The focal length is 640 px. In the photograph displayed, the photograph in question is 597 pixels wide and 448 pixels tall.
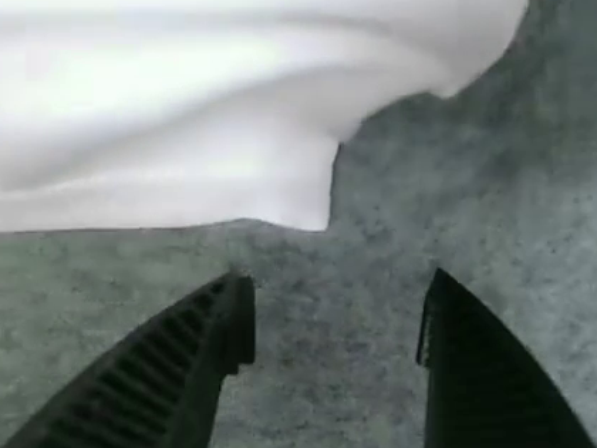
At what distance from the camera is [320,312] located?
0.534 ft

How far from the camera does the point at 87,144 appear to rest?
12.1 centimetres

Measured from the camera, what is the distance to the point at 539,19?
0.374 ft

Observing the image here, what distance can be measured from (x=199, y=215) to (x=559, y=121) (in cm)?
7.6

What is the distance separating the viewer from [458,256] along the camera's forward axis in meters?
0.153

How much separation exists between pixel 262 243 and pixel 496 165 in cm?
5.3

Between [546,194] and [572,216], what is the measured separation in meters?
0.010

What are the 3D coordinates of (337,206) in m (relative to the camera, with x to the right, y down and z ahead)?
(0.008, -0.004, 0.140)

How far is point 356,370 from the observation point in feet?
0.590

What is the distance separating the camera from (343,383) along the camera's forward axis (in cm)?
18.3

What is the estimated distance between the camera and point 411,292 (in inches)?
6.30

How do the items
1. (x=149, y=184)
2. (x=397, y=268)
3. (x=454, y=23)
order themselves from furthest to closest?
(x=397, y=268) → (x=149, y=184) → (x=454, y=23)

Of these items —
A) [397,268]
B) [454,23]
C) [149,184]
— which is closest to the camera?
[454,23]

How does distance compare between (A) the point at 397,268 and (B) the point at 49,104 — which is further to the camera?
(A) the point at 397,268

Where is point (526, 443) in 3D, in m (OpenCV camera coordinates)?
(0.031, 0.029, 0.089)

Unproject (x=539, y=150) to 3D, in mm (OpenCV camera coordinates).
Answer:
(50, -15, 133)

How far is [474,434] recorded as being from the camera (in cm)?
9.0

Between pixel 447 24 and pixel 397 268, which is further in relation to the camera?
pixel 397 268

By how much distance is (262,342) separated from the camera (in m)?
0.168

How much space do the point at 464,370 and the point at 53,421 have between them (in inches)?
2.45

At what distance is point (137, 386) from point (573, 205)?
0.332 ft

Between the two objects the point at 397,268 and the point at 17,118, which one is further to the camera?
the point at 397,268

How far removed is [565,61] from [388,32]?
35 mm
